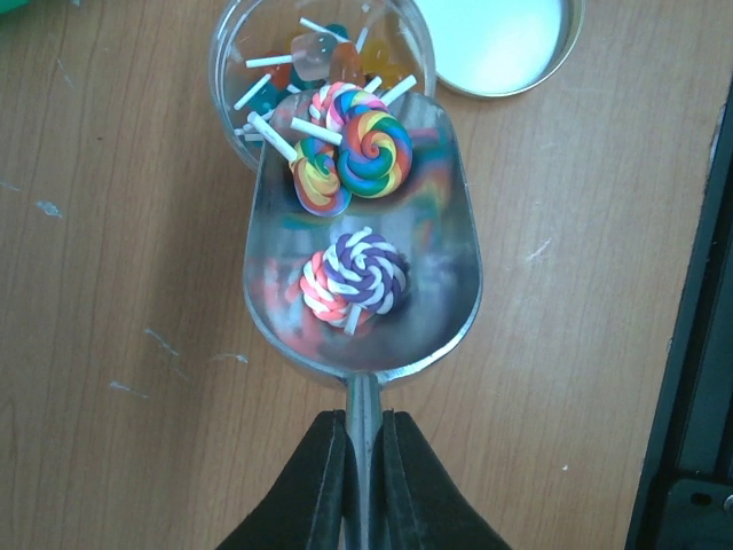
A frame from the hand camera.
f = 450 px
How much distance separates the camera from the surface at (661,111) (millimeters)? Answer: roughly 224 mm
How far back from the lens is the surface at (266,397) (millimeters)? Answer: roughly 226 mm
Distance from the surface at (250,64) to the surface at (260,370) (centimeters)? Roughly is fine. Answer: roughly 14 cm
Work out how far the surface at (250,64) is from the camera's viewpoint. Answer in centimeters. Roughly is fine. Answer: roughly 18 cm
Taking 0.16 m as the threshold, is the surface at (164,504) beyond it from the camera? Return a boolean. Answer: true
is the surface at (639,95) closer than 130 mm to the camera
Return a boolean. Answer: false
